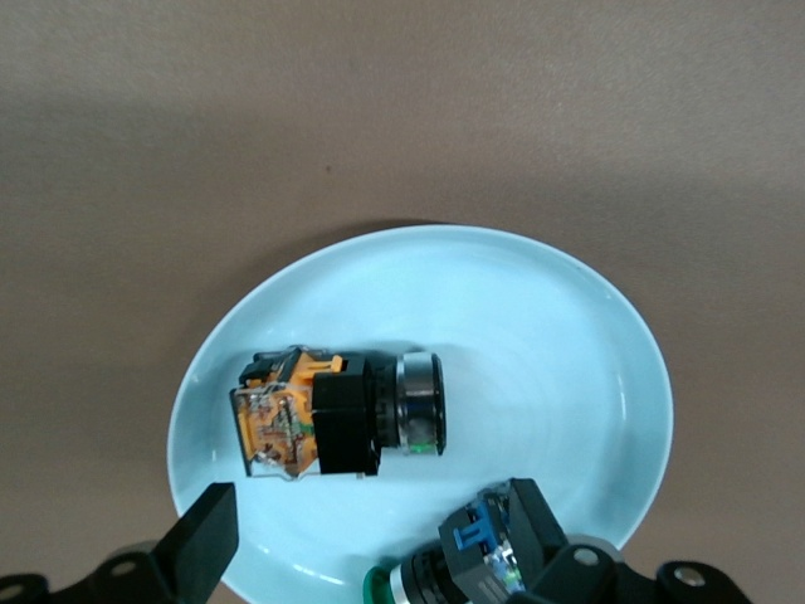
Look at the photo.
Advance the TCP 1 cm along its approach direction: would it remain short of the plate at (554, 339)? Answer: Yes
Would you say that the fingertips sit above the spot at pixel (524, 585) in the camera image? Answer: Yes
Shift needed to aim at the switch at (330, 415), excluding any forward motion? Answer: Left 1.3 cm, then up 2.9 cm
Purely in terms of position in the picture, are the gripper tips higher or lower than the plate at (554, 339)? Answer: Lower
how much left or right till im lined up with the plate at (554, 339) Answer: Right 6.6 cm
